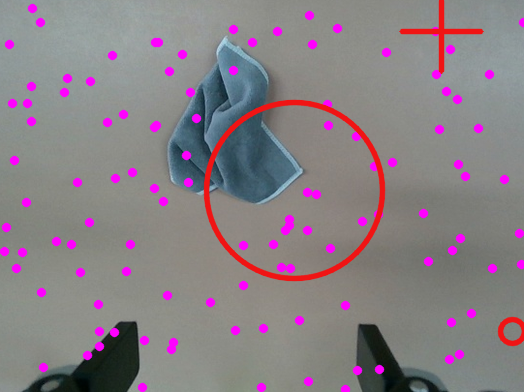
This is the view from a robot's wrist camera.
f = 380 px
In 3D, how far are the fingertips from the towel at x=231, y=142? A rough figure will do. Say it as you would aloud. Fourteen inches.
